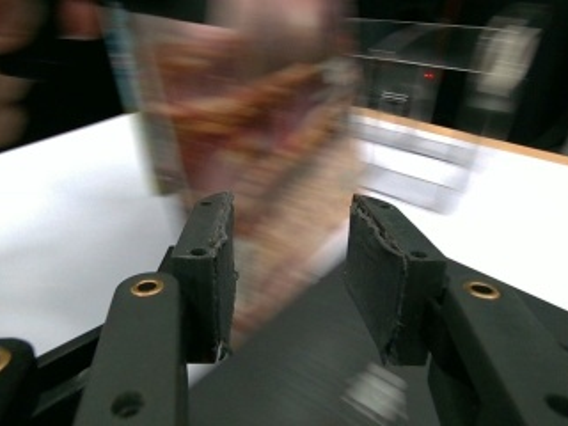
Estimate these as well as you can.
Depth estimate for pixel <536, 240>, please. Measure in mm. Roughly 310 millimeters from the viewpoint.
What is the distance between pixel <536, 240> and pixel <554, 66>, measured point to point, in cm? It's about 142.0 centimeters.
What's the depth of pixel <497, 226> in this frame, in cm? Its depth is about 32.4 centimeters.
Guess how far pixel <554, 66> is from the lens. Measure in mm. Roughly 1396 millimeters from the viewpoint.
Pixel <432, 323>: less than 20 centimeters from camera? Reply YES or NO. YES
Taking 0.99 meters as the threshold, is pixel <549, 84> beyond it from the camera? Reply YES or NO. YES
